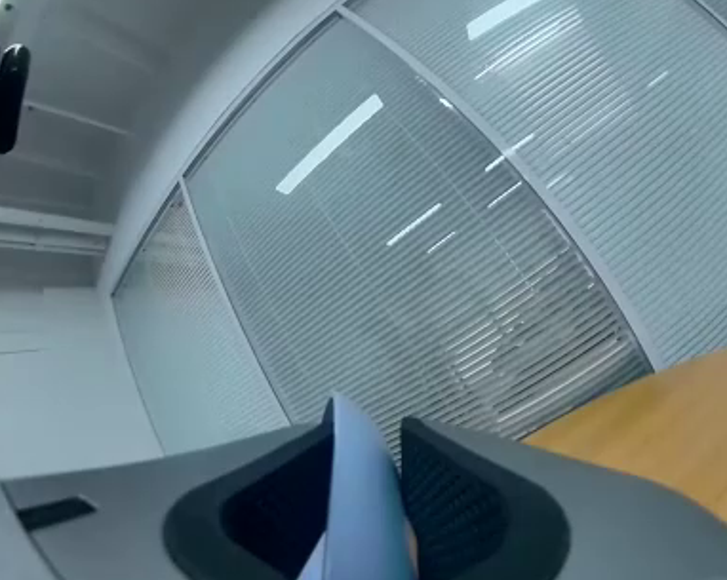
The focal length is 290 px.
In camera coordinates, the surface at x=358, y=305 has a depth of 89 centimeters.
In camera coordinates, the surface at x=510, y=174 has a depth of 70 centimeters.
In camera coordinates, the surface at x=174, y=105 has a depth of 135 centimeters.
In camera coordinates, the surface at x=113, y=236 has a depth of 162 centimeters.
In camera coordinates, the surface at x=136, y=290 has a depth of 146 centimeters.
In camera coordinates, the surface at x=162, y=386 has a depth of 135 centimeters.
